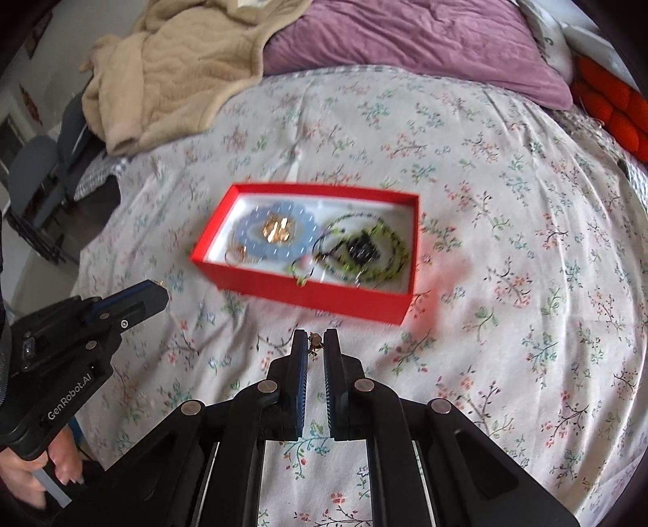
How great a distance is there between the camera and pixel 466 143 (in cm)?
25.7

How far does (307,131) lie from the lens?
31.5 cm

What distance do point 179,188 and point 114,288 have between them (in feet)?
0.637

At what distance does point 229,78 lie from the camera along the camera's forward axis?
1.462 ft

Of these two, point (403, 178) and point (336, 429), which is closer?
point (336, 429)

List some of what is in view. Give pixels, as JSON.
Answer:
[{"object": "small earring", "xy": [314, 340]}]

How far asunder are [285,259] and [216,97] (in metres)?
0.431

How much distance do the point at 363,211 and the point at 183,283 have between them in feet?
0.657

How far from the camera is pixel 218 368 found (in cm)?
20.1

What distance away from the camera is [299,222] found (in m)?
0.208

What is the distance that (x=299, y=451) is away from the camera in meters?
0.155

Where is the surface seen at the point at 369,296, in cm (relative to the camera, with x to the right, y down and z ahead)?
(3.3, 1.4, 15.7)

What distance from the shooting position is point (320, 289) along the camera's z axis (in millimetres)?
170

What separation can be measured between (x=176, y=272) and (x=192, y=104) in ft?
1.445

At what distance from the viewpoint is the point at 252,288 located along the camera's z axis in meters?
0.208

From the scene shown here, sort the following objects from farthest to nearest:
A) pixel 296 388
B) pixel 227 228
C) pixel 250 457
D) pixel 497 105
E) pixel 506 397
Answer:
pixel 497 105
pixel 227 228
pixel 506 397
pixel 296 388
pixel 250 457

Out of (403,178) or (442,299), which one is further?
(403,178)

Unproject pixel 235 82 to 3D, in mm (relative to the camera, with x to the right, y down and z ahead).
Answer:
(-188, -441, 425)
